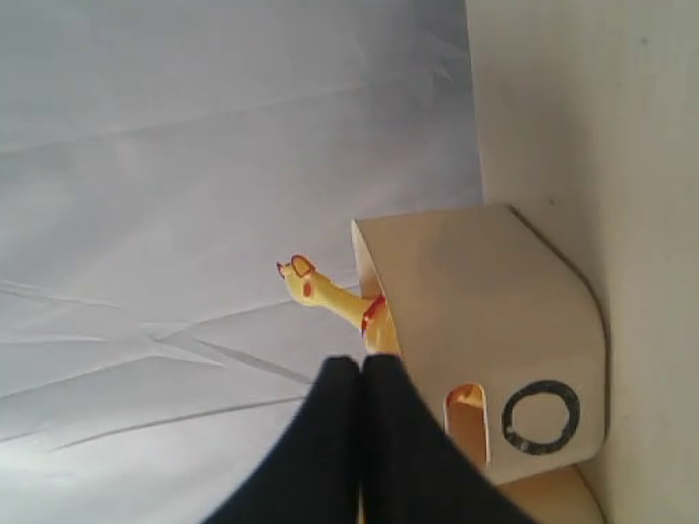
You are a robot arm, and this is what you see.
Order the spot at (638, 60) and the spot at (107, 479) by distance to the camera: which is closest? the spot at (638, 60)
What is the depth value of the spot at (648, 252)? Give it in inches. 15.7 inches
Where along the depth axis is the spot at (666, 263), counting from the camera? Give it in inches. 15.1 inches
Which would the camera see as farther away: the spot at (596, 373) or the spot at (283, 309)? the spot at (283, 309)
